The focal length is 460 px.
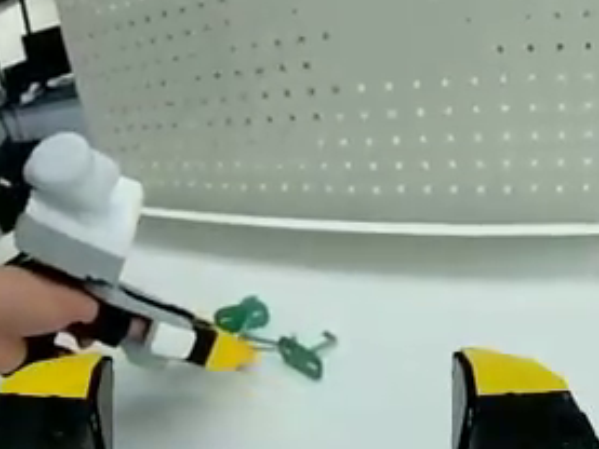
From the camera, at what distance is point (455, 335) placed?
0.322 m

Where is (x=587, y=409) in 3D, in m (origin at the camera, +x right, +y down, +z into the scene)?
(0.177, 0.124, 0.228)

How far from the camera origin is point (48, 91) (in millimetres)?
2440

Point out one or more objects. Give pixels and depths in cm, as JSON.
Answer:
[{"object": "pegboard", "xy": [427, 22], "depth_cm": 34.4}]

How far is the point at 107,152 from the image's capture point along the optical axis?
0.589 meters

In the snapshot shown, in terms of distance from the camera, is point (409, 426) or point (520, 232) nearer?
point (409, 426)

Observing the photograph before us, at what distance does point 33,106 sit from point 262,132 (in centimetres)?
245.9

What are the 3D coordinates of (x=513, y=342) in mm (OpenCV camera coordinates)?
(153, 90, 298)

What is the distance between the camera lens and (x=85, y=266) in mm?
235

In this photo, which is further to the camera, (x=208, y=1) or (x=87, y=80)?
(x=87, y=80)

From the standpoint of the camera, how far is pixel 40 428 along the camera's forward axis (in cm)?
7.4

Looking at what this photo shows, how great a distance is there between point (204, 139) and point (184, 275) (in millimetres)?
156

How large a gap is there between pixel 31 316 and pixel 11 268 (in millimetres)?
31

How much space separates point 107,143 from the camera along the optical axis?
57.9 cm

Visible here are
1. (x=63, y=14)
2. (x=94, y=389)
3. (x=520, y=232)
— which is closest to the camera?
(x=94, y=389)

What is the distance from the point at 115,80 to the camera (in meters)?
0.516

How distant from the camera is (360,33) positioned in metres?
0.372

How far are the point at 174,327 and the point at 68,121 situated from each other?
2.381m
